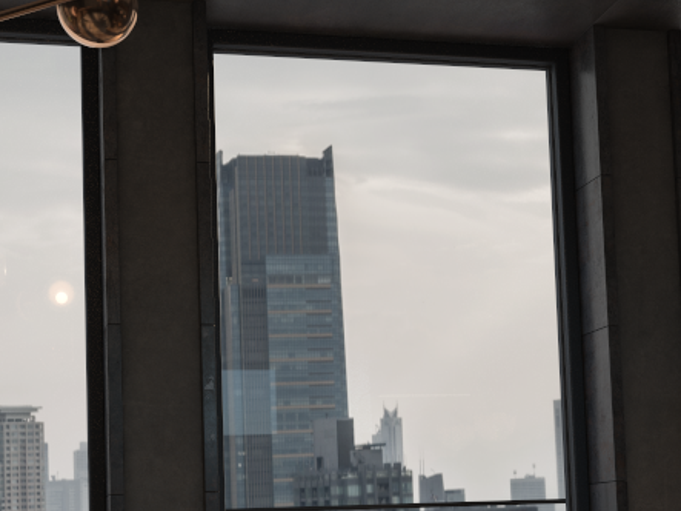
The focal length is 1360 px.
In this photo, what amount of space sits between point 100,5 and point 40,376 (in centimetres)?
211

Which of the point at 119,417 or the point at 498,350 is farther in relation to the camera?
the point at 498,350

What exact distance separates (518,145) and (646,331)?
0.94m

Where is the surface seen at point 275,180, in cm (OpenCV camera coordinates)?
(-25, -29, 538)

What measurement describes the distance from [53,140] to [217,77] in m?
0.68

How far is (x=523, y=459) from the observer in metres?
5.37

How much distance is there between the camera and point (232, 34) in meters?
5.42

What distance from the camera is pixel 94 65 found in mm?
5275

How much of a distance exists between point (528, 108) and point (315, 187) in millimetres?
970

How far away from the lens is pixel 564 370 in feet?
18.0

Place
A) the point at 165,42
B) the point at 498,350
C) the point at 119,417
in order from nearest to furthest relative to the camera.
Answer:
the point at 119,417 < the point at 165,42 < the point at 498,350

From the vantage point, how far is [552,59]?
5710mm

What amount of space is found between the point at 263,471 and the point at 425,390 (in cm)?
72

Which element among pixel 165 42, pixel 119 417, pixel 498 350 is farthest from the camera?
pixel 498 350

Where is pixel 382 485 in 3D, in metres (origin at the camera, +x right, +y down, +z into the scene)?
(0.16, 0.89, 5.23)

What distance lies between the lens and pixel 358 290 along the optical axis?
537 cm

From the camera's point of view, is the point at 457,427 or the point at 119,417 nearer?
the point at 119,417

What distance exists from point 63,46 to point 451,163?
62.0 inches

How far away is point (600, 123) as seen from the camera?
17.8 ft

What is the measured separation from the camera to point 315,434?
5.21m

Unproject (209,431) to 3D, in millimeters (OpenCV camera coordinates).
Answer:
(-467, 628, 4824)

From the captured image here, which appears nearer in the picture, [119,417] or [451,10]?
[119,417]

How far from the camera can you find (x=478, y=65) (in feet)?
18.6
